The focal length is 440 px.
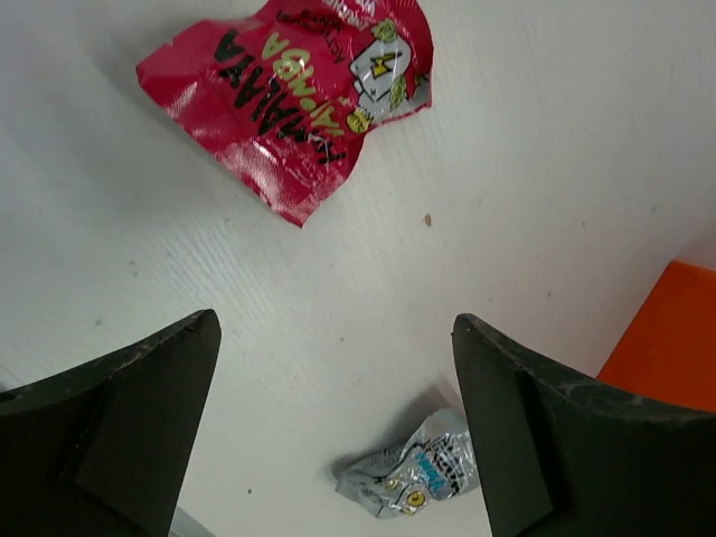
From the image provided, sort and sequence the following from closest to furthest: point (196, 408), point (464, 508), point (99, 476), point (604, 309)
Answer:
point (99, 476)
point (196, 408)
point (604, 309)
point (464, 508)

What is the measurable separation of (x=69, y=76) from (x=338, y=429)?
22.6 centimetres

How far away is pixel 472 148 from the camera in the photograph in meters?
0.21

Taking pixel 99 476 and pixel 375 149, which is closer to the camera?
pixel 99 476

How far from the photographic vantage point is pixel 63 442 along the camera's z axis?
0.07 metres

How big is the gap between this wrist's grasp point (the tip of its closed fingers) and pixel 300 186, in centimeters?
6.8

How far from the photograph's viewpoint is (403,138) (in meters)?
0.20

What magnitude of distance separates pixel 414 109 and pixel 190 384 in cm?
14.1

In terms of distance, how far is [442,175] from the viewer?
21.6 cm

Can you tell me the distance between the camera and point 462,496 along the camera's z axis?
34.8 cm

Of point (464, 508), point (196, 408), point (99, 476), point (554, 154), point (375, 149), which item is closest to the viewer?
point (99, 476)

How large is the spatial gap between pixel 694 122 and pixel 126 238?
30.5cm

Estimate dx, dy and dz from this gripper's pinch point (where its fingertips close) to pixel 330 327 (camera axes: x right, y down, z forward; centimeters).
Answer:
(-0.5, 1.3, 8.8)

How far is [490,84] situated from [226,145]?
0.406 feet

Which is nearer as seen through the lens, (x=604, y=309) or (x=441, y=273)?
(x=441, y=273)

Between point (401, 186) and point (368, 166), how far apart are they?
0.065 feet

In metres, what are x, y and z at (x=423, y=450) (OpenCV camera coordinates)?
(0.047, 0.113, 0.279)

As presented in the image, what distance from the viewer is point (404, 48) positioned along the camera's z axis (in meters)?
0.17

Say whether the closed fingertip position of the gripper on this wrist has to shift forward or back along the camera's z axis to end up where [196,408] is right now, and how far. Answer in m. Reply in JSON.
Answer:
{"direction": "back", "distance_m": 0.019}

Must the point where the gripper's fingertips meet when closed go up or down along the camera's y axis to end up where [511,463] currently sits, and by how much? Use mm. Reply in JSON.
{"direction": "down", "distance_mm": 25}

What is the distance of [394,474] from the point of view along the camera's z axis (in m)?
0.28

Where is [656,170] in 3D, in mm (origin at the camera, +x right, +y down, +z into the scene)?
(179, -60, 253)

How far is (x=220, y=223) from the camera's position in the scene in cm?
19.5

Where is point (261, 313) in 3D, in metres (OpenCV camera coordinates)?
(-0.045, 0.021, 0.222)

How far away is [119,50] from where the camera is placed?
0.16 m

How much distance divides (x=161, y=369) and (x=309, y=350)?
0.448ft
